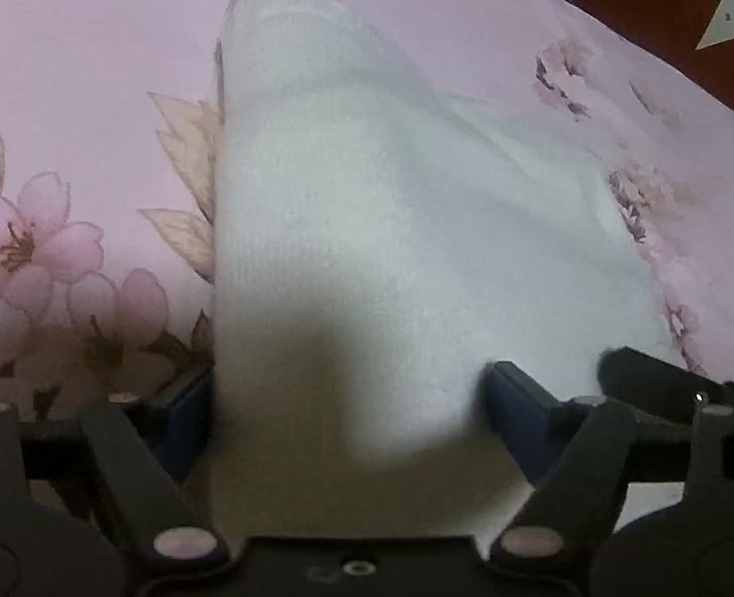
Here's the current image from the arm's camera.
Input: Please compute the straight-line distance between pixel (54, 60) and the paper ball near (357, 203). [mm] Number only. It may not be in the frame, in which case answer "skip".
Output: skip
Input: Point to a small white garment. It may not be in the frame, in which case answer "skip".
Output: (374, 189)
